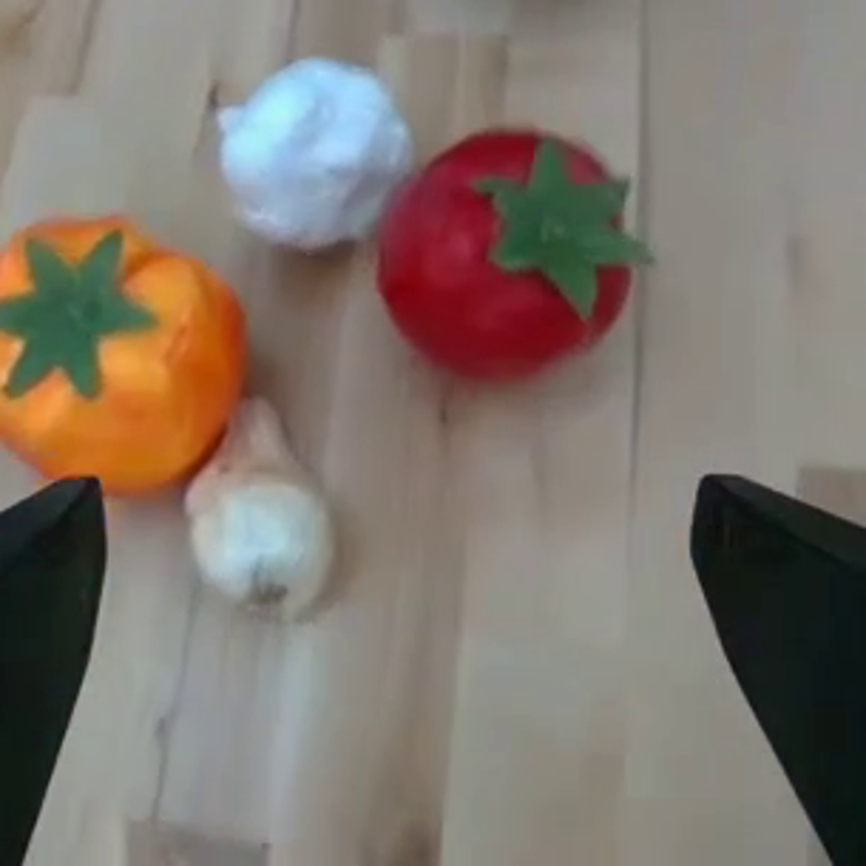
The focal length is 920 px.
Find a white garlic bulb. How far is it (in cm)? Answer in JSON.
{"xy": [316, 151], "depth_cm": 26.3}
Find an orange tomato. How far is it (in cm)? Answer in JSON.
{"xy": [100, 330], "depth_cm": 23.4}
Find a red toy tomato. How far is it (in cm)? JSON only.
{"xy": [506, 259], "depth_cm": 21.9}
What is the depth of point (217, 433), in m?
0.256
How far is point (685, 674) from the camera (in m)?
0.239
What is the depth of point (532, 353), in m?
0.232
